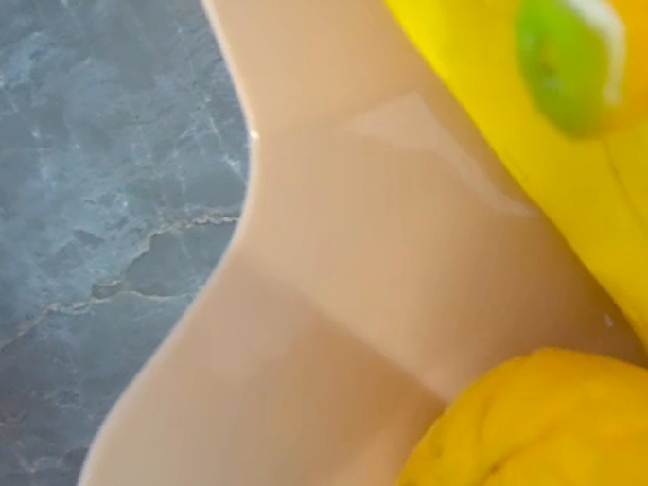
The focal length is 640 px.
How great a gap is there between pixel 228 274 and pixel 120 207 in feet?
0.334

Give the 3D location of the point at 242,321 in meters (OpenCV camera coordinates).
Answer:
(-0.010, 0.011, 0.106)

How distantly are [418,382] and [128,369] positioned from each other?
11.3 cm

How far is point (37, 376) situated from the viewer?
22.7cm

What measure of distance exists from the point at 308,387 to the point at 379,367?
0.47 inches

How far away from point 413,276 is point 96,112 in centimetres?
12.0

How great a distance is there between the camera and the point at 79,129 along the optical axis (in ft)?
0.663

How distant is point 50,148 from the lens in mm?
209

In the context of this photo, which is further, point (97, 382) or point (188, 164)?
point (97, 382)

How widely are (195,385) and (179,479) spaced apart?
1.3 cm

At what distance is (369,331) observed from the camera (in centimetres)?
11.1

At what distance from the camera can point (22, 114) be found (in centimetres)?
21.2

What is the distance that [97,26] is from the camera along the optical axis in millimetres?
192

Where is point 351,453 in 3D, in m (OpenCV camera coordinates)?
(0.006, 0.032, 0.113)

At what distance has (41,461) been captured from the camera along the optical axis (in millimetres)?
233

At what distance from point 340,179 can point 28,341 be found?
0.153 metres

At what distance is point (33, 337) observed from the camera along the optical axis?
226mm

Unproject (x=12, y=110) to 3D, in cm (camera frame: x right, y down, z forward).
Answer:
(-8.0, -3.6, 21.4)

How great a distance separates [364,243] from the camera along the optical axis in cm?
10.6
